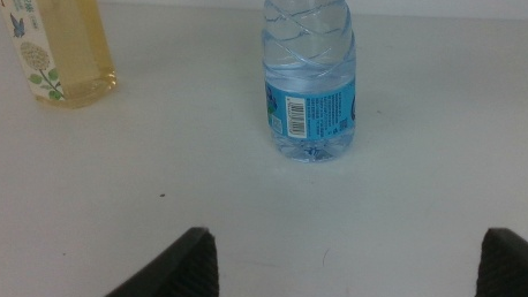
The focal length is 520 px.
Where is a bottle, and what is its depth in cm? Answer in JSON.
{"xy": [307, 31], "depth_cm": 32.9}
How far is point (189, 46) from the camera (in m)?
0.571
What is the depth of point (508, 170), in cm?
38.4
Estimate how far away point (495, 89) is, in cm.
48.5
